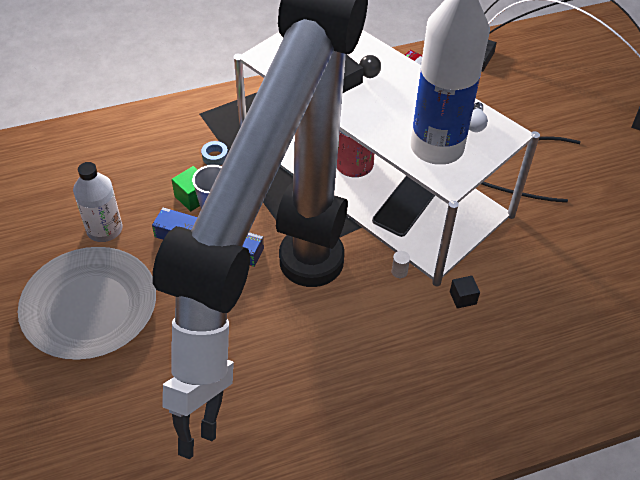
Query: Guess how far the cylinder @ (x=400, y=264) is from the lens.
Result: 141 centimeters
Query: quick q: the phone @ (x=403, y=207) under 270 centimeters from the cam? Write 1 for yes and 0 for no.
Result: 1
Query: Estimate the camera's range to the bottle @ (x=97, y=204).
Result: 140 centimeters
Query: From where this photo was taken, how far away is the spot at pixel (x=145, y=9)?
Result: 290 centimeters
Query: What's the camera depth reading for the cube @ (x=464, y=291)?
Result: 138 centimeters
Query: Which of the two, the spot at pixel (x=206, y=326) or the spot at pixel (x=315, y=270), is further from the camera?
Result: the spot at pixel (x=315, y=270)
Query: In this photo, does the spot at pixel (x=174, y=224) lie less than 90 centimeters from the point the shot was taken from? Write 1 for yes and 0 for no.
Result: 0
